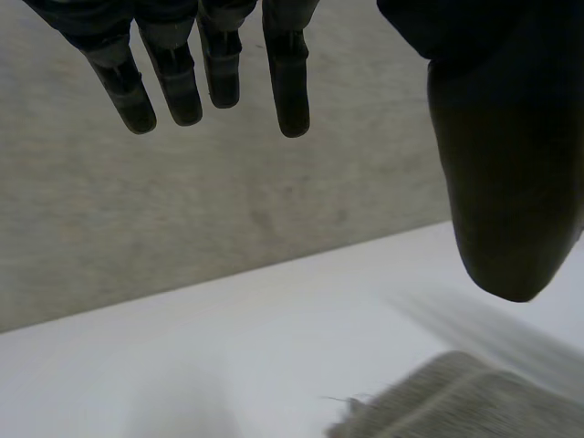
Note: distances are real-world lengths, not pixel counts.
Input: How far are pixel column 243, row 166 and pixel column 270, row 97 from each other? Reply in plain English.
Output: Measured in 3D, the distance from pixel column 243, row 166 to pixel column 270, row 97 is 14.2 cm.
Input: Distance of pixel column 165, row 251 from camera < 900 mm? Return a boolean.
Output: true
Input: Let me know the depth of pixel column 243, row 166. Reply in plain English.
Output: From where the picture was taken, pixel column 243, row 166 is about 69.2 cm away.
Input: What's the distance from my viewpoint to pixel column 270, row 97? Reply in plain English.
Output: Pixel column 270, row 97 sits 68.2 cm from the camera.
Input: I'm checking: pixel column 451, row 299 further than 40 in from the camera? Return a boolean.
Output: false
